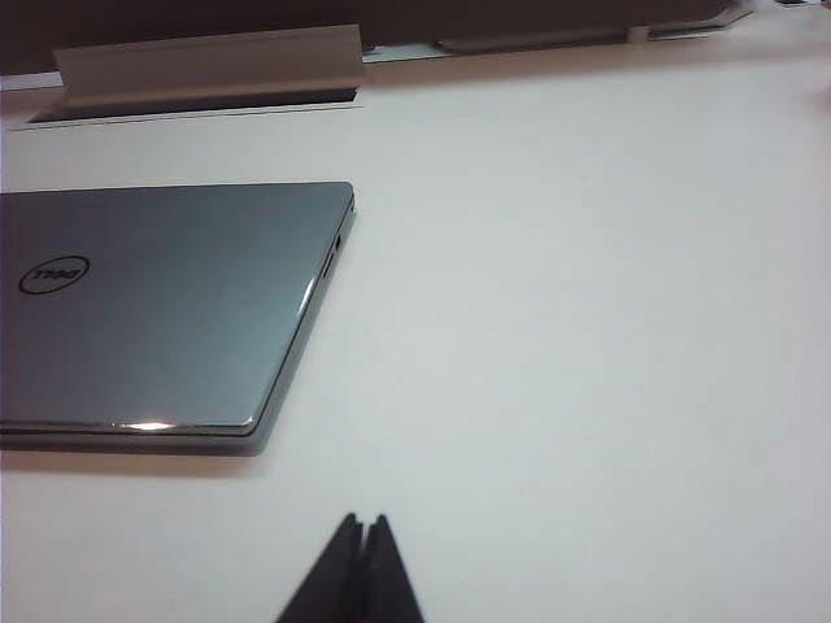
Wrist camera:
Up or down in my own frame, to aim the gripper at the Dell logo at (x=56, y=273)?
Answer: Down.
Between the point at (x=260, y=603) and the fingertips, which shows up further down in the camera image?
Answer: The point at (x=260, y=603).
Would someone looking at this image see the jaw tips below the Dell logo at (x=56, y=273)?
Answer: Yes.
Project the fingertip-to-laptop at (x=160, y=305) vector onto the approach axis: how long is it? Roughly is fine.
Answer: About 8 inches.
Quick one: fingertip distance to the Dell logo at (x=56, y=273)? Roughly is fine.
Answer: About 14 inches.
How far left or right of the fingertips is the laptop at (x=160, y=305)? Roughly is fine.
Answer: Left: 5 inches.
